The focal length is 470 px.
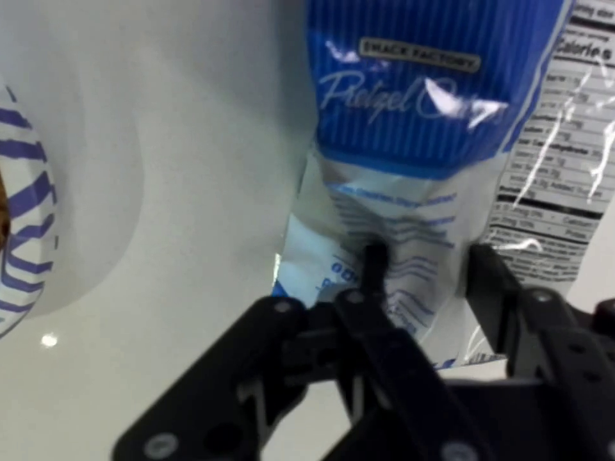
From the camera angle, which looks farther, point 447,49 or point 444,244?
point 444,244

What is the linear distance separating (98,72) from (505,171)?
0.461ft

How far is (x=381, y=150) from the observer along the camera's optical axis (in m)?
0.134

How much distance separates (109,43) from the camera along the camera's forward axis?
0.161 meters

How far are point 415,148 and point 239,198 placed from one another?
3.18 inches

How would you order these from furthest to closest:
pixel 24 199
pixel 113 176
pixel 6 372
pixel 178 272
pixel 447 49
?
1. pixel 6 372
2. pixel 178 272
3. pixel 113 176
4. pixel 24 199
5. pixel 447 49

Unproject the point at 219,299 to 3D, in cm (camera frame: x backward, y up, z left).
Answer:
(-20.9, -3.0, 3.8)

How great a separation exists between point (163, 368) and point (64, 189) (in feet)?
0.308

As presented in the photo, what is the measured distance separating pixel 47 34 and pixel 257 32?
6.8 centimetres

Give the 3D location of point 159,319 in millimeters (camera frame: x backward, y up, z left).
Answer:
(-213, -40, 65)

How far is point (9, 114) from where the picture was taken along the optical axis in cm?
13.7

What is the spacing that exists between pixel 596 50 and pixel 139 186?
16.2 centimetres

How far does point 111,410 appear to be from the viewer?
23.7 cm

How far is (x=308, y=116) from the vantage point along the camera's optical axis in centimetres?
17.3

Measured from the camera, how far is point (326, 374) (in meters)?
0.121

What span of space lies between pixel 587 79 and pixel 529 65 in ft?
0.104

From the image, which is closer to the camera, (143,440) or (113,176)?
(143,440)

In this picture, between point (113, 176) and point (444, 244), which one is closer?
point (444, 244)

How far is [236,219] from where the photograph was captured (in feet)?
0.628

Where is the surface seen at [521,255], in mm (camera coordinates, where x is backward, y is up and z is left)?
(-163, -9, -76)

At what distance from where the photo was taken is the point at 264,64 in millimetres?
165

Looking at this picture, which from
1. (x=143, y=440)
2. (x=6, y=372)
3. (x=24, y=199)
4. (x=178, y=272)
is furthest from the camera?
(x=6, y=372)

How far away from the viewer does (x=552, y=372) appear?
89mm
